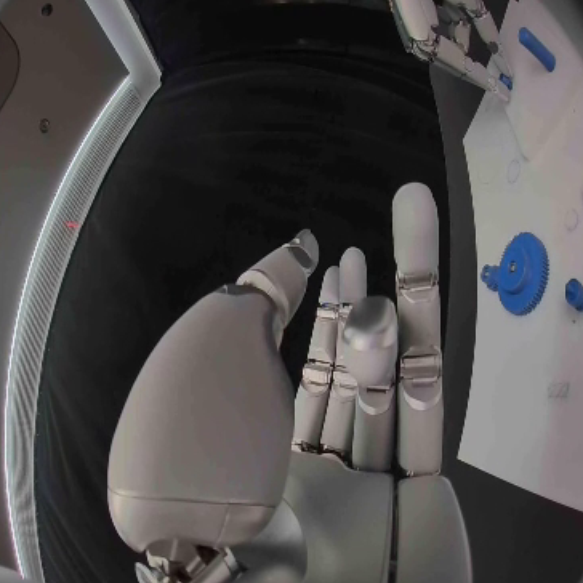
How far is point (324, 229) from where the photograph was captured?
0.63 metres

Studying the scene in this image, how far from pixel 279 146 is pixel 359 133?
29.2cm

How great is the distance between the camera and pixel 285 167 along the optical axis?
2.335 ft

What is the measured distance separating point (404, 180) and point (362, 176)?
0.460 ft

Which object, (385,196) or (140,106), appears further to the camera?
(140,106)

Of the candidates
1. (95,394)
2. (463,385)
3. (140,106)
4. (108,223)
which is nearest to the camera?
(463,385)

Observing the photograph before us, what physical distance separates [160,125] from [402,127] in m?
1.17

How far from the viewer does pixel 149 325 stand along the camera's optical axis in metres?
0.63

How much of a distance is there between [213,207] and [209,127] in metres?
0.40

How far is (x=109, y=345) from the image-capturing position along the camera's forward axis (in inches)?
24.97

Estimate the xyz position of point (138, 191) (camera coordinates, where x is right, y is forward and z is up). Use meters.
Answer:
(-0.693, 0.829, 0.393)

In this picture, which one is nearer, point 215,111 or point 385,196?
point 385,196

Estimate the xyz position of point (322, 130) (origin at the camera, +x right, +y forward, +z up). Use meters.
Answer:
(0.119, 0.739, 0.479)

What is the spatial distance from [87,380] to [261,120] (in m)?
1.11

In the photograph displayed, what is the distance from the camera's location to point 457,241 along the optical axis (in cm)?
31.7

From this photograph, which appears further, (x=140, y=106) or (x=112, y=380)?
(x=140, y=106)

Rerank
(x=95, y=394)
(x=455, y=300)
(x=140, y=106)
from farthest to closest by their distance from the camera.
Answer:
(x=140, y=106)
(x=95, y=394)
(x=455, y=300)

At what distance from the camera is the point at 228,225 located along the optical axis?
0.68 meters

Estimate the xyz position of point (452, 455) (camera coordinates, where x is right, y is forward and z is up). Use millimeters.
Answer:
(201, 193, -152)

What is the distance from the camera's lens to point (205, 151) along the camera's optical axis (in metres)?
0.81

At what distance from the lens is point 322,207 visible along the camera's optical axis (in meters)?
0.65

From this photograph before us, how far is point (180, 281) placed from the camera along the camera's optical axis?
2.139 ft

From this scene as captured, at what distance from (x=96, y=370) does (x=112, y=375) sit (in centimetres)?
11.3
